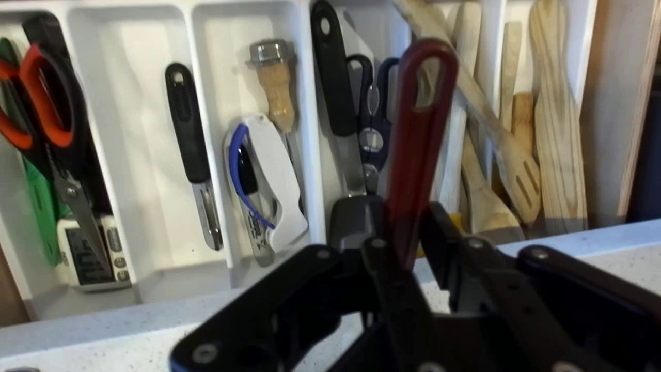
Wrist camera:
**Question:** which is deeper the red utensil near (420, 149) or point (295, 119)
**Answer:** Point (295, 119)

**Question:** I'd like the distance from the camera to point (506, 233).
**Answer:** 405 millimetres

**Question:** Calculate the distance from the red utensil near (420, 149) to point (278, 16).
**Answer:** 261 millimetres

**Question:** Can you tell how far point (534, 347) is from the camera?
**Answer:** 74 millimetres

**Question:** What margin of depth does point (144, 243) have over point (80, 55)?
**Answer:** 81 millimetres

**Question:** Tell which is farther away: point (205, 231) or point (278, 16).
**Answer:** Point (205, 231)

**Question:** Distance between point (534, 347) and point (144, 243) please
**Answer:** 388 millimetres

